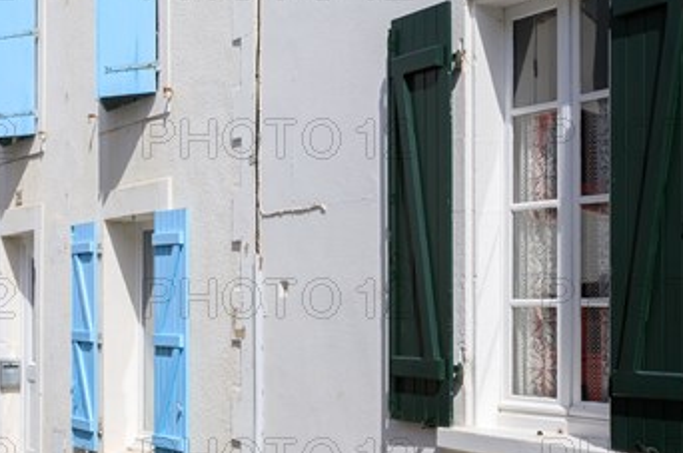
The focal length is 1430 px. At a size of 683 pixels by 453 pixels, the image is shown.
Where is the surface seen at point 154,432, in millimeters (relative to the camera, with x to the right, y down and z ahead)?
(-1205, 1327, 9242)

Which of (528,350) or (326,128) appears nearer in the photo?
(528,350)

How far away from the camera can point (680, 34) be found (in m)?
4.95

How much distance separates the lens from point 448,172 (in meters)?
6.19

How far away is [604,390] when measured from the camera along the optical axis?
5633 millimetres

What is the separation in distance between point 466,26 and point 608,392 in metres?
1.69

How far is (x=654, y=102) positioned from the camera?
507 centimetres

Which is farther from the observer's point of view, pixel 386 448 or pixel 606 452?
pixel 386 448

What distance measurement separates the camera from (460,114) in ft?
20.1

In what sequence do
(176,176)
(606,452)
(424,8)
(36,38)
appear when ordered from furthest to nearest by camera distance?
(36,38)
(176,176)
(424,8)
(606,452)

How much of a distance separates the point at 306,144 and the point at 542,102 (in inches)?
73.6

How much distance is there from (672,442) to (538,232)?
129cm

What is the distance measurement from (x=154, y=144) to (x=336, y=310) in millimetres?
2641

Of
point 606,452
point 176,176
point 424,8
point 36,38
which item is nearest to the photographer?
point 606,452

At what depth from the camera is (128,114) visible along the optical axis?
9785mm

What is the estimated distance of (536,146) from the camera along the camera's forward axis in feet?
19.7

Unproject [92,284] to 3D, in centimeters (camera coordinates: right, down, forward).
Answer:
(-176, 41, 1013)

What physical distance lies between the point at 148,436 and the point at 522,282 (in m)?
4.44

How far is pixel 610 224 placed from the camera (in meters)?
5.37

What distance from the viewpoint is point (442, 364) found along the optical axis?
20.3 feet

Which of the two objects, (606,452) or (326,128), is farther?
(326,128)

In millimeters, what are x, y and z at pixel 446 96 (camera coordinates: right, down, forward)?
(457, -566, 6212)

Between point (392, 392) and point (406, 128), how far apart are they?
4.01ft
